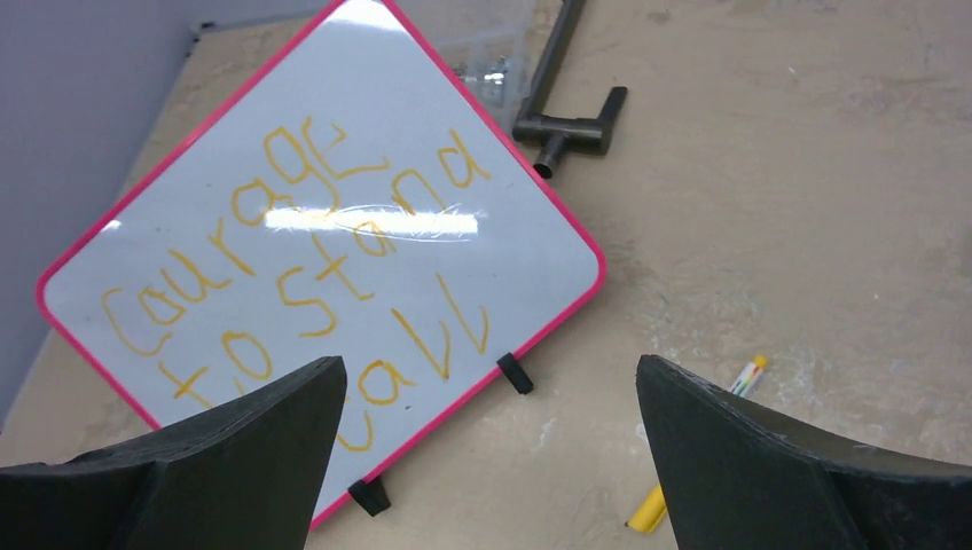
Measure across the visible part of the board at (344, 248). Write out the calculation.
Physical size ≈ 34.6 cm
Opposite edges: (144, 417), (493, 123)
Size in pixels = √((493 - 144)² + (417 - 123)²) = 456 px
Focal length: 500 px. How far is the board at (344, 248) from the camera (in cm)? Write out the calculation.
Depth = focal length · physical size / size in pixels = 500 · 34.6 / 456 = 37.9 cm
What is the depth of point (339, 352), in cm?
37.4
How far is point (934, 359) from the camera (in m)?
0.307
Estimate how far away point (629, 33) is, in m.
0.482
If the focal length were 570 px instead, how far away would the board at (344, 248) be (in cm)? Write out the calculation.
Depth = focal length · physical size / size in pixels = 570 · 34.6 / 456 = 43.2 cm
